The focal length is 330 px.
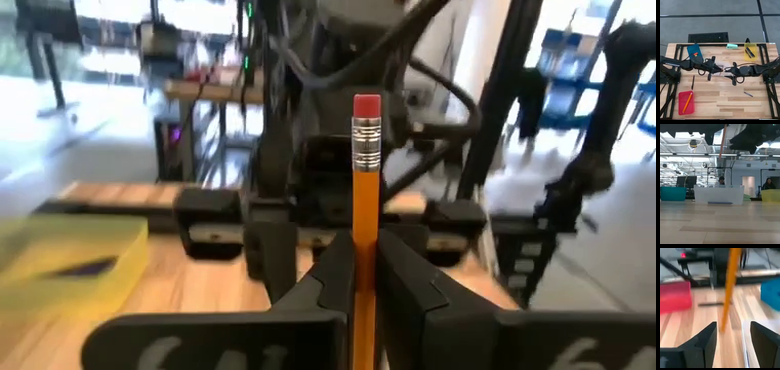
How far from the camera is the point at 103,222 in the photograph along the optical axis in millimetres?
470

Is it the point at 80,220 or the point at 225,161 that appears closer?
the point at 80,220

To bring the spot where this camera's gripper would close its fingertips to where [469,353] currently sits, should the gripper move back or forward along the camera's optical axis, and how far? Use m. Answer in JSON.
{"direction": "back", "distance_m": 0.067}

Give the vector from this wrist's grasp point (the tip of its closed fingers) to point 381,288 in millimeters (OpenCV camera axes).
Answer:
(3, 7, -23)

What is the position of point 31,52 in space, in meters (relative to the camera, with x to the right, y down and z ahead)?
(-3.034, -1.364, 3.325)

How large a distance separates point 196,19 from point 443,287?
3867mm

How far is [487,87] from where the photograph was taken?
1.771 feet

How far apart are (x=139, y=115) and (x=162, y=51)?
0.843 metres

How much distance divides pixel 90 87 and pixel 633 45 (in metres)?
4.448

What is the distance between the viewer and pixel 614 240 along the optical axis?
258.5 centimetres

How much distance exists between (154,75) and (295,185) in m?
3.787

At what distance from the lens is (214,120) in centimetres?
283.6

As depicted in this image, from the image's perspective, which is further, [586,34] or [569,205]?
[586,34]

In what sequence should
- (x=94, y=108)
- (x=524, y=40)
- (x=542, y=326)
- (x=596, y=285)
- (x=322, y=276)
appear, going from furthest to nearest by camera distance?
(x=94, y=108)
(x=596, y=285)
(x=524, y=40)
(x=322, y=276)
(x=542, y=326)

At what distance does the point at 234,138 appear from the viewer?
2.855 meters

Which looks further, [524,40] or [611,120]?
[611,120]

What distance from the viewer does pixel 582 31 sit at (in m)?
3.841

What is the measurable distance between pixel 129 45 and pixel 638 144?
6011 mm

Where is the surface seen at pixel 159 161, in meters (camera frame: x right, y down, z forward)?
(-1.229, -0.188, 2.360)

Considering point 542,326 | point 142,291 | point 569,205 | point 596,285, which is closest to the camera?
point 542,326

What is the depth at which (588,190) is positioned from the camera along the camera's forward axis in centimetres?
65.0

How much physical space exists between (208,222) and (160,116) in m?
2.502

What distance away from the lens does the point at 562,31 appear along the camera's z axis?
152.29 inches

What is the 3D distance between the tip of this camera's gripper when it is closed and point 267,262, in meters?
0.078

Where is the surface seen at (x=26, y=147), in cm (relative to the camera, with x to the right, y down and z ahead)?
(-243.2, -32.3, 261.6)

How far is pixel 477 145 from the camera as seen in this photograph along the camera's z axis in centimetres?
57.5

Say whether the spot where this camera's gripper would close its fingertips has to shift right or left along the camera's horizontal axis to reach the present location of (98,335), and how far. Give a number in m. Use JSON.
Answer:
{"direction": "left", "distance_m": 0.035}
